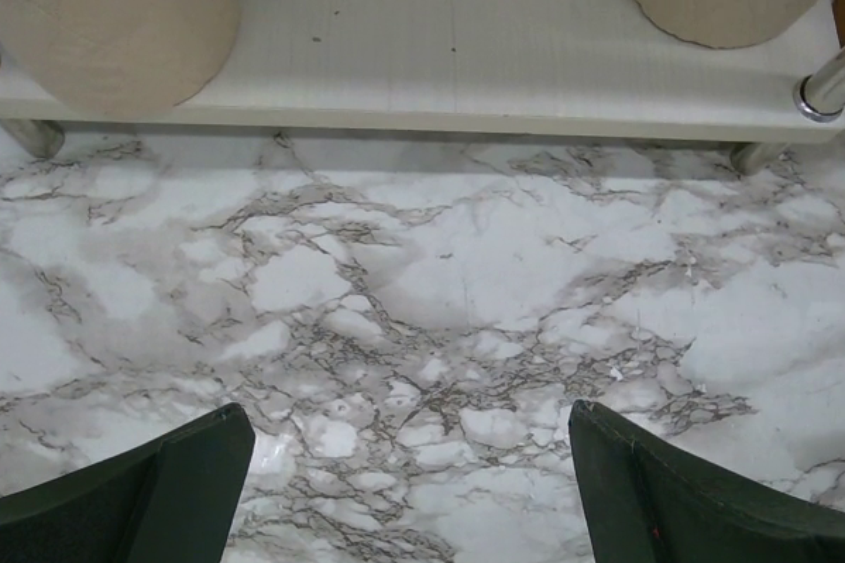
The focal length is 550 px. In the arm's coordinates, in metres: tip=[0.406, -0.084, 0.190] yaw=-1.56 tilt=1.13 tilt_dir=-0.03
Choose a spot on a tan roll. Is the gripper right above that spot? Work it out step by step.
Tan roll: at (122, 59)
Going straight down, the gripper lands at: (394, 455)
Offset right in the image: about -0.125 m
Offset up in the image: about 0.164 m
Image right, in the arm's axes = (cos(yaw), sin(yaw)) = (cos(-1.56), sin(-1.56)) = (0.011, -1.000)
Image up, in the arm's axes = (-sin(yaw), cos(yaw)) = (1.000, 0.011)
Move = offset right * image right + offset up * image up = -0.125 * (0.011, -1.000) + 0.164 * (1.000, 0.011) = (0.163, 0.127) m
Goal = tip + move = (0.406, -0.084) + (0.163, 0.127) = (0.569, 0.043) m
Distance to move = sqrt(0.163^2 + 0.127^2) = 0.207 m
Lined up (within 0.02 m)? 0.207 >= 0.02, so no
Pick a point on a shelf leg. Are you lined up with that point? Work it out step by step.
Shelf leg: at (40, 137)
Going straight down, the gripper lands at: (394, 455)
Offset right in the image: about -0.212 m
Offset up in the image: about 0.182 m
Image right, in the arm's axes = (cos(yaw), sin(yaw)) = (cos(-1.56), sin(-1.56)) = (0.011, -1.000)
Image up, in the arm's axes = (-sin(yaw), cos(yaw)) = (1.000, 0.011)
Move = offset right * image right + offset up * image up = -0.212 * (0.011, -1.000) + 0.182 * (1.000, 0.011) = (0.180, 0.214) m
Goal = tip + move = (0.406, -0.084) + (0.180, 0.214) = (0.586, 0.130) m
Distance to move = sqrt(0.180^2 + 0.214^2) = 0.280 m
Lined up (within 0.02 m)? 0.280 >= 0.02, so no
